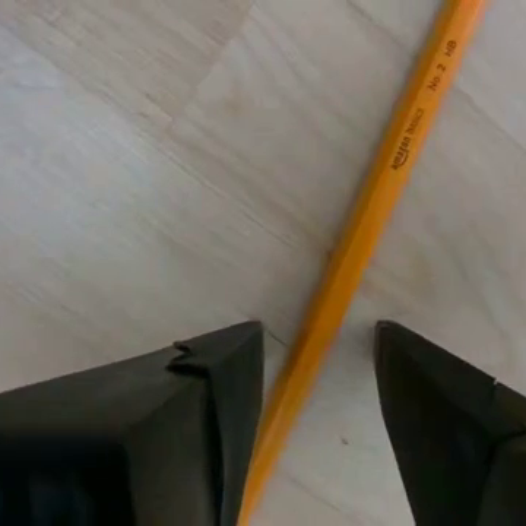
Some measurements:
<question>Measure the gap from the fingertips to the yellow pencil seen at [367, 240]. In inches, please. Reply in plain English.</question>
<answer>The fingertips are 1.1 inches from the yellow pencil seen at [367, 240].</answer>
